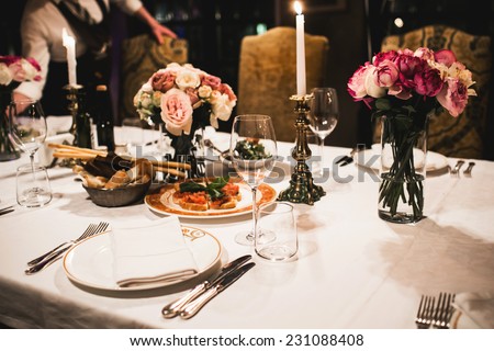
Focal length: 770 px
The distance from the camera to the plate with food at [208, 197] is 159 centimetres.
From the lens, the brass candlestick holder at [301, 156] is about 166 centimetres away.
From the lens, the point at [267, 234] is about 141 centimetres away.
